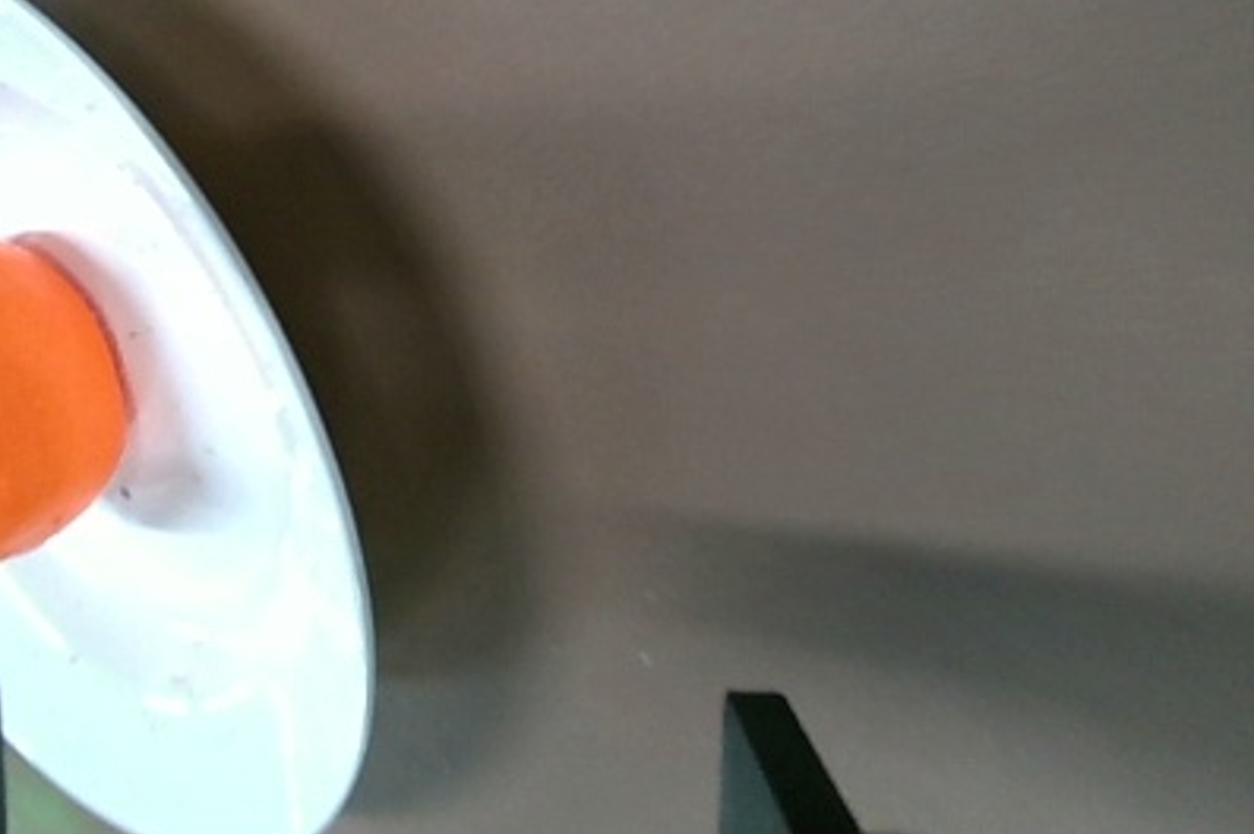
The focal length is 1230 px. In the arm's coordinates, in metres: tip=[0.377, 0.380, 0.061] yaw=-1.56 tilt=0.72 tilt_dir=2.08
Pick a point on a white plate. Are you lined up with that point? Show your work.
White plate: pixel (175, 649)
Where the gripper would land if lowered straight down: (622, 486)
Gap right in the picture ~ -0.109 m
Gap up in the picture ~ -0.083 m
Picture right, in the arm's axes = (cos(yaw), sin(yaw)) = (cos(-1.56), sin(-1.56)) = (0.011, -1.000)
Picture up, in the arm's axes = (-sin(yaw), cos(yaw)) = (1.000, 0.011)
Move = gap right * picture right + gap up * picture up = -0.109 * (0.011, -1.000) + (-0.083) * (1.000, 0.011) = (-0.084, 0.108) m
Goal = tip + move = (0.377, 0.380) + (-0.084, 0.108) = (0.293, 0.488) m
Length of the move = sqrt((-0.084)**2 + 0.108**2) = 0.137 m
Lined up (within 0.02 m)? 0.137 >= 0.02, so no
